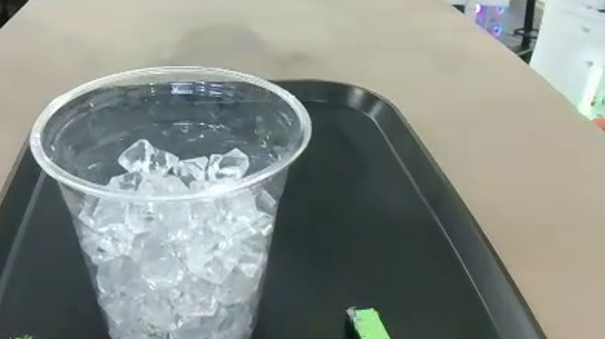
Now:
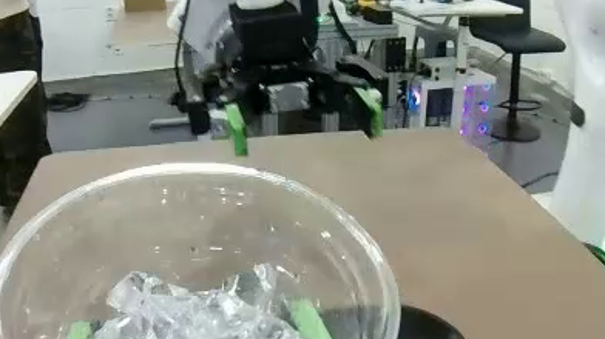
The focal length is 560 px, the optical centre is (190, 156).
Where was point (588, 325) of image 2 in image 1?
[538, 130]
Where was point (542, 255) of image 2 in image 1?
[499, 76]
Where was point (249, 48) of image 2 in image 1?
out of view
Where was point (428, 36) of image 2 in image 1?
out of view
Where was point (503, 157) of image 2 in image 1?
hidden
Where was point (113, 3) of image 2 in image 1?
out of view
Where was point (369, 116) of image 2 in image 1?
out of view
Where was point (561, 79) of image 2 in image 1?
hidden
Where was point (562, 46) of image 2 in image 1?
out of view
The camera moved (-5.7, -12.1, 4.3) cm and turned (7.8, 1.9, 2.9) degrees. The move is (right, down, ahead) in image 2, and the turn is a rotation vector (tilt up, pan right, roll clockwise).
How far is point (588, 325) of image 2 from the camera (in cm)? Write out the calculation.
Same point in image 1: (538, 130)
Lens distortion: too large to triangulate
Estimated depth ≈ 36.3 cm
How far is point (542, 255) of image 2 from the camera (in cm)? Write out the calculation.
Same point in image 1: (499, 76)
Lens distortion: too large to triangulate
Estimated depth ≈ 46.1 cm
